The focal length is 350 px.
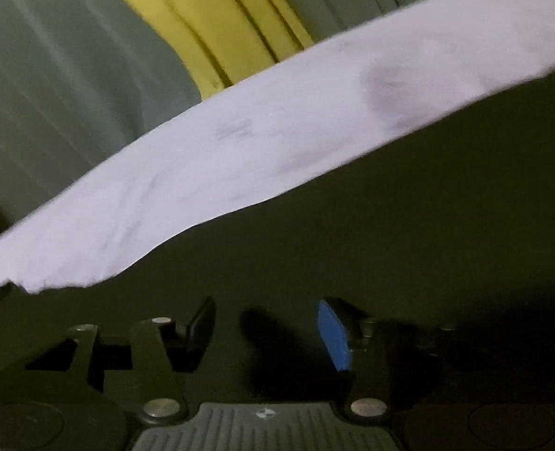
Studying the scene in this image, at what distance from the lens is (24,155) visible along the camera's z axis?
42.70 inches

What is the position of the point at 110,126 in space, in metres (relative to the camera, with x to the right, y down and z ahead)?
(-0.547, -0.326, 1.026)

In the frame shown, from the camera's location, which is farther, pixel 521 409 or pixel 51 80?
pixel 51 80

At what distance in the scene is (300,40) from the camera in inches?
34.32

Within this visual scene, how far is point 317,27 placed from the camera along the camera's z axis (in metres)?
0.870

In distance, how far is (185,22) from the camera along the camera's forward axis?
2.522ft

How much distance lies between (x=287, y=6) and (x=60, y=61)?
697 millimetres

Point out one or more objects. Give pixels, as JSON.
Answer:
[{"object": "pants", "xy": [402, 209]}]

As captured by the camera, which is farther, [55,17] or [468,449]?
[55,17]

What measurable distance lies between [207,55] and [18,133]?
0.809m

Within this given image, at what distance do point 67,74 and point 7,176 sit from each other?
62.3 cm

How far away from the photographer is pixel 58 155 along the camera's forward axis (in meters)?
1.100

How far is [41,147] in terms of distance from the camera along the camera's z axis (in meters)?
1.067

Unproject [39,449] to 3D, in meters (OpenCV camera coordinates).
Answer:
(-0.037, 0.036, 0.038)

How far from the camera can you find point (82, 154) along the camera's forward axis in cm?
110.1

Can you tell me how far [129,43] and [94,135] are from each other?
36.9 cm

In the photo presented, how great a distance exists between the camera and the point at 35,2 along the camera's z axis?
0.681 m

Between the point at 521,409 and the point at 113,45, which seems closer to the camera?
the point at 521,409
